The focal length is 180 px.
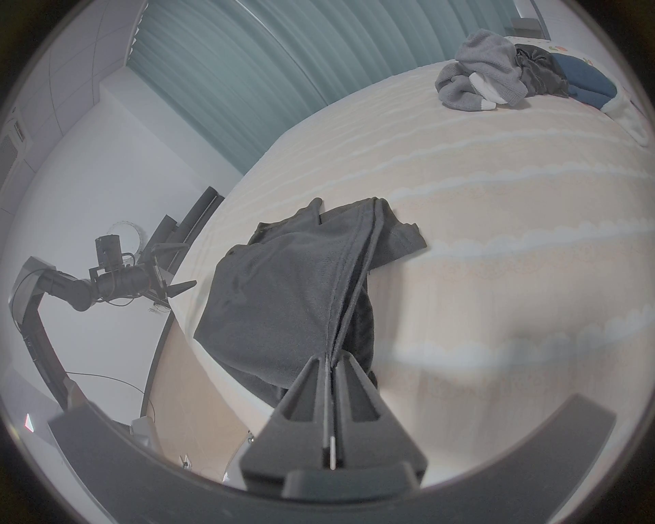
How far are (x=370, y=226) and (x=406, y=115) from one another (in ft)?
1.04

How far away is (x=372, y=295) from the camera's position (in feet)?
0.46

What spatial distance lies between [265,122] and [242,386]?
217.3 cm

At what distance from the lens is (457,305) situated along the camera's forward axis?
0.10 metres

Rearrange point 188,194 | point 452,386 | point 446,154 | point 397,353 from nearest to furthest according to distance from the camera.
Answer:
1. point 452,386
2. point 397,353
3. point 446,154
4. point 188,194

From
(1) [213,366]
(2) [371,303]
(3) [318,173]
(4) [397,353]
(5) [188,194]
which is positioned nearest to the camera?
(4) [397,353]

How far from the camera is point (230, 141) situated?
1.79m

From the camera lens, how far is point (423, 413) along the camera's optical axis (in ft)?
0.25

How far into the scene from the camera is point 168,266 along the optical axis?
1.66 metres

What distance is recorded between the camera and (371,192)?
0.21 m

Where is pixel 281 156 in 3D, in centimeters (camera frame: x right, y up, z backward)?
(-18.6, 42.7, -64.1)

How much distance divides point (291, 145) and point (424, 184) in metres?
0.71

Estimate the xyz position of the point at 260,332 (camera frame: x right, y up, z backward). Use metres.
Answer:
(-0.067, -0.070, -0.164)

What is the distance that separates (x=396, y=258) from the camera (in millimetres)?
138

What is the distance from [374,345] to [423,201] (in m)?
0.14

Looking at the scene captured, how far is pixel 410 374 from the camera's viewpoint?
94 millimetres

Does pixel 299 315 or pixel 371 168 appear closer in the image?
pixel 299 315

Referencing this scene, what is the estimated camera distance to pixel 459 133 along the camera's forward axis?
0.561ft

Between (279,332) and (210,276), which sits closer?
(279,332)

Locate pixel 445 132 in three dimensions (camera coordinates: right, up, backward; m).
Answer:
(0.168, 0.185, -0.187)

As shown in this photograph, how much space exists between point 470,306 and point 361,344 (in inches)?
3.05

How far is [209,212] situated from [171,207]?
1.941 ft

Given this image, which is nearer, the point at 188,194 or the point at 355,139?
the point at 355,139
